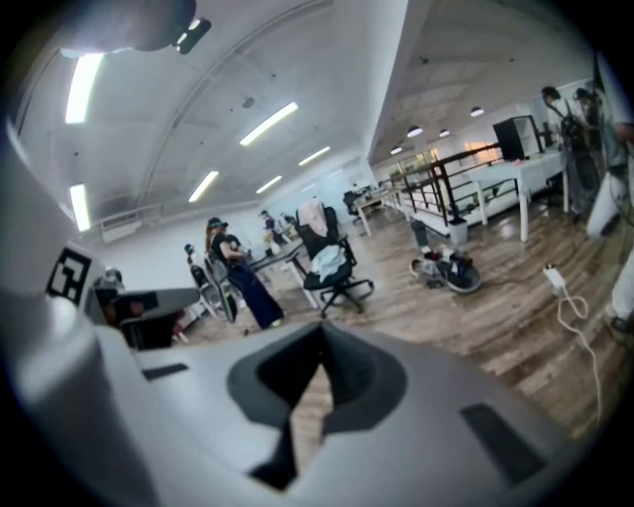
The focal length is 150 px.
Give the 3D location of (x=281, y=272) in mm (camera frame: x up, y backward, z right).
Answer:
(-650, -3840, -1057)

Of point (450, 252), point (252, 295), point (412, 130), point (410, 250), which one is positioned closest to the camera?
point (450, 252)

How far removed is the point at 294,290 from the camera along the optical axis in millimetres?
2481

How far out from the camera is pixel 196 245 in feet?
12.226

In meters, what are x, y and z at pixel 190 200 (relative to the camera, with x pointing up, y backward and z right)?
(1.209, -2.965, -3.316)

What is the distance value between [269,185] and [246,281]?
16.186 ft

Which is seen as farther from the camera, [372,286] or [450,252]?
[372,286]

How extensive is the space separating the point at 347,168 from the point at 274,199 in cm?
294.5

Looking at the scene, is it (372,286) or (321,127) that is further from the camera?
(321,127)

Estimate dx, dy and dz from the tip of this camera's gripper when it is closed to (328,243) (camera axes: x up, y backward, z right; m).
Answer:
(0.109, -1.502, 0.078)

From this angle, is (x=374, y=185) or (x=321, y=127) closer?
(x=321, y=127)

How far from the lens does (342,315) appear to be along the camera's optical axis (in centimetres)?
141.0

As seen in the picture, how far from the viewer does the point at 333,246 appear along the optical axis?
1551 millimetres

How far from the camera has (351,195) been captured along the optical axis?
4.317 metres

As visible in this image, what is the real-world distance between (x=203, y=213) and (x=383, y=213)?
5852 millimetres

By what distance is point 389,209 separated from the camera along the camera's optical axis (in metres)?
4.618

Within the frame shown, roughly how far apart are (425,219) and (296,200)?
4.365 metres

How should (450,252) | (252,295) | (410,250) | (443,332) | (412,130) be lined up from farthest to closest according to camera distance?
(412,130) > (410,250) > (252,295) > (450,252) > (443,332)

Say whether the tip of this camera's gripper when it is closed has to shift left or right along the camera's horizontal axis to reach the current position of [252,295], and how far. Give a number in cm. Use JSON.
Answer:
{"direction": "left", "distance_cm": 79.2}

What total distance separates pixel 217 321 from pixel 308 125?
18.615 ft

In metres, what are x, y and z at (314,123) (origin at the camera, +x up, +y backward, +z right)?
(3.801, -3.755, -0.223)

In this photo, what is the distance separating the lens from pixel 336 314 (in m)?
1.464

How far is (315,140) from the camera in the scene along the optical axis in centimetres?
472.3

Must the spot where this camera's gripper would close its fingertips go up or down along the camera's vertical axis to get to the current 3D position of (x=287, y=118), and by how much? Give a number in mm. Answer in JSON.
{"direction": "up", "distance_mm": 3385}

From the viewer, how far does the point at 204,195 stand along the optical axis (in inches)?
158.45

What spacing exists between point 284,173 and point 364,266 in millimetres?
4841

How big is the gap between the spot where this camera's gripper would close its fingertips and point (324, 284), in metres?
1.206
